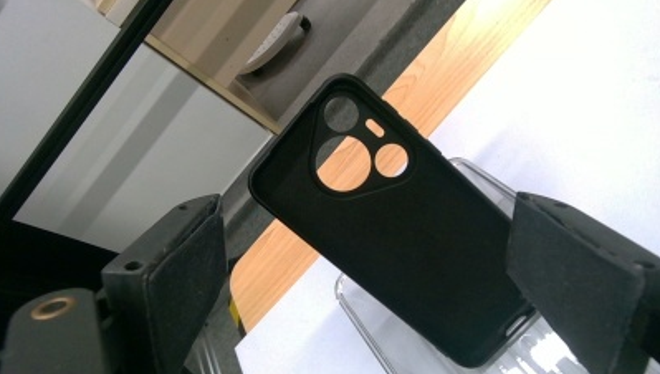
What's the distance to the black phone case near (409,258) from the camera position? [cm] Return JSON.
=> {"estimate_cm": 19.3}
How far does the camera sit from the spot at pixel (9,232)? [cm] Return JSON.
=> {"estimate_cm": 88.8}
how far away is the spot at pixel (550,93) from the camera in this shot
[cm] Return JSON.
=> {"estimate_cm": 25.0}
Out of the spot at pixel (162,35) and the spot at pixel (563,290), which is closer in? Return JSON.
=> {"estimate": "spot at pixel (563,290)"}
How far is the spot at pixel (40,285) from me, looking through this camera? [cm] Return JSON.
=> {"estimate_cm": 96.1}
